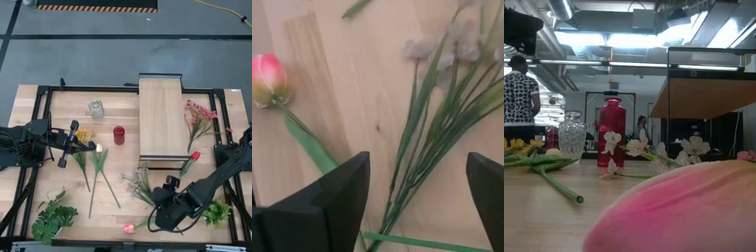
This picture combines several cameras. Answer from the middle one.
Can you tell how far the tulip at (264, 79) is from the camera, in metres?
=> Around 0.191 m.
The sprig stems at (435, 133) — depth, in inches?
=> Around 7.5 in.
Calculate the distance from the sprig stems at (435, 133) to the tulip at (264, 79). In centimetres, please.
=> Around 14.6 cm.
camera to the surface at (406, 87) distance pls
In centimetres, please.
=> Around 20.1 cm.
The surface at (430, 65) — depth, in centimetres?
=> Around 19.9 cm.
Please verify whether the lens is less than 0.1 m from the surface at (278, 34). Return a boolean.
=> False
